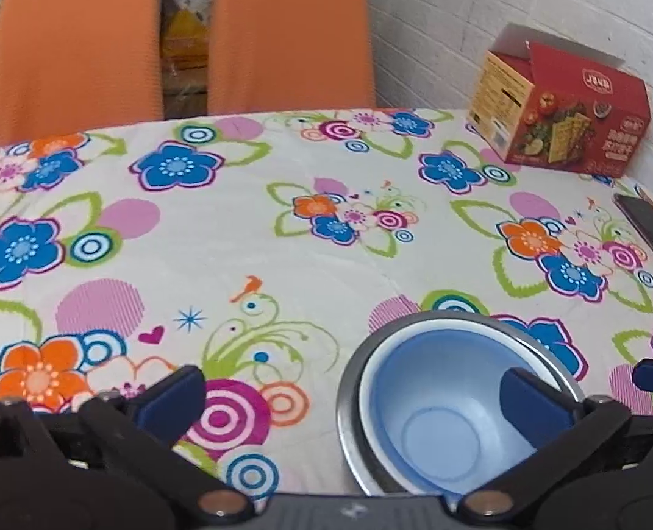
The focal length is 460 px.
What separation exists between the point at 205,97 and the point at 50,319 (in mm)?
959

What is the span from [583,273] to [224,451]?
0.361m

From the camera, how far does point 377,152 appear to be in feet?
1.629

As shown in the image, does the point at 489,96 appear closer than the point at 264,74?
Yes

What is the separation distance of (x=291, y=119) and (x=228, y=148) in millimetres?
107

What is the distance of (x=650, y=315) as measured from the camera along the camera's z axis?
1.194 ft

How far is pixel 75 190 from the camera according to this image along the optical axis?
370mm

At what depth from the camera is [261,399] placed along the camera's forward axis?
25.8cm

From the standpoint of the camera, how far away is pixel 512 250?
0.403 m

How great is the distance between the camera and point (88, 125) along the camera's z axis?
774 mm

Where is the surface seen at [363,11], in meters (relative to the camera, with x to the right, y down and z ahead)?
(0.076, -0.584, 0.928)

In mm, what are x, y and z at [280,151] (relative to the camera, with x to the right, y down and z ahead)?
(-49, -118, 465)

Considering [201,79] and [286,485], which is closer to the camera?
[286,485]

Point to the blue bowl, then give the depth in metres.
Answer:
(433, 419), 0.255 metres

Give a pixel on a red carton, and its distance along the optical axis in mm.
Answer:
[564, 111], 487 mm

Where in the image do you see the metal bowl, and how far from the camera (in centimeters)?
(349, 403), 21.5 centimeters

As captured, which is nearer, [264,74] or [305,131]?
[305,131]

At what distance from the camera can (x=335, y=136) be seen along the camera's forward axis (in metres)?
0.510

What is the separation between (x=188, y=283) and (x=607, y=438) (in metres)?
0.288

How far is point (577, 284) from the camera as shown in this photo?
381mm

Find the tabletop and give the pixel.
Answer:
(283, 251)
